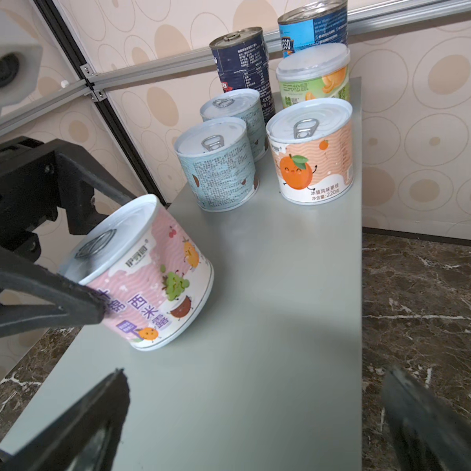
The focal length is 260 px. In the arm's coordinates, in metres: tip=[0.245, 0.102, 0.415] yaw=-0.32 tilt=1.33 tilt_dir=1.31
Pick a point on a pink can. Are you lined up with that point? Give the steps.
Pink can: pixel (157, 285)
Going straight down, the gripper lands at: (281, 431)
Gap right in the image ~ -0.056 m
Gap up in the image ~ 0.055 m
Image right, in the arm's axes = (cos(yaw), sin(yaw)) = (cos(-0.32), sin(-0.32)) = (0.949, -0.315)
Image up, in the arm's axes = (-sin(yaw), cos(yaw)) = (0.315, 0.949)
Move = gap right * image right + gap up * image up = -0.056 * (0.949, -0.315) + 0.055 * (0.315, 0.949) = (-0.036, 0.070) m
Goal = tip + move = (0.245, 0.102) + (-0.036, 0.070) = (0.209, 0.172) m
Distance to move = sqrt((-0.036)**2 + 0.070**2) = 0.079 m
Lined up (within 0.02 m)? 0.079 >= 0.02, so no
